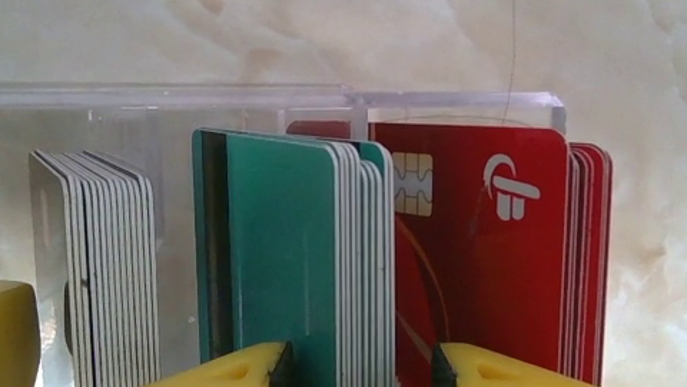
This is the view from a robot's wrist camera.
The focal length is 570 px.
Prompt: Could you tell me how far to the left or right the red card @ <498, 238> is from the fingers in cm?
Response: 2.1 cm right.

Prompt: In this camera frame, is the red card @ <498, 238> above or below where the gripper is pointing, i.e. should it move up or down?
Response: The answer is up.

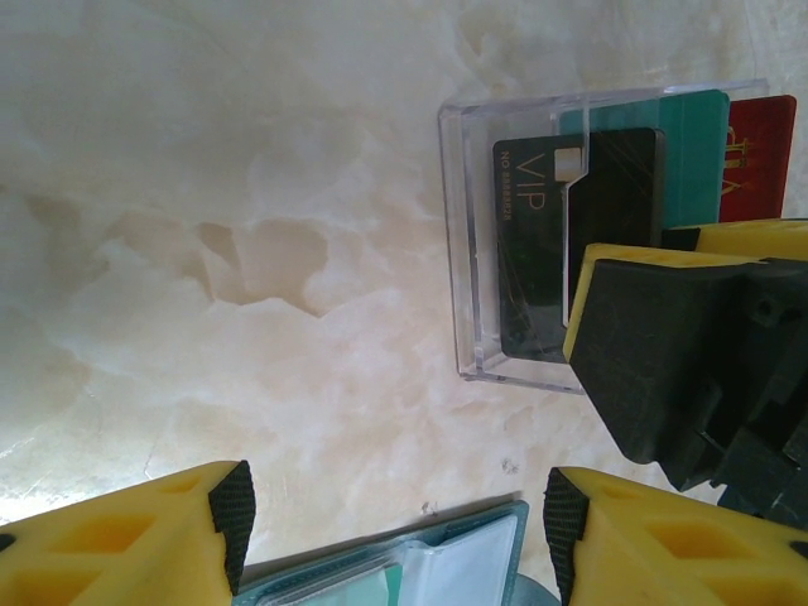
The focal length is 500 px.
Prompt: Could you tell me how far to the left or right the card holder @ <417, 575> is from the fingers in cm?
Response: 0.7 cm right.

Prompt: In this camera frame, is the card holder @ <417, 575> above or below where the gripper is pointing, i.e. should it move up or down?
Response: The answer is down.

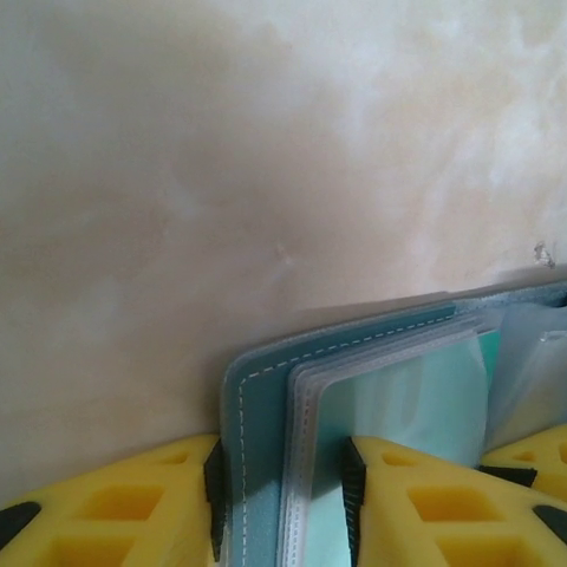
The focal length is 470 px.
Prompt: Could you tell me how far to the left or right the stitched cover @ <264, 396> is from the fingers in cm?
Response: 0.4 cm left.

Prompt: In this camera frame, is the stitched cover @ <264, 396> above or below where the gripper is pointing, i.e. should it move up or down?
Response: The answer is up.

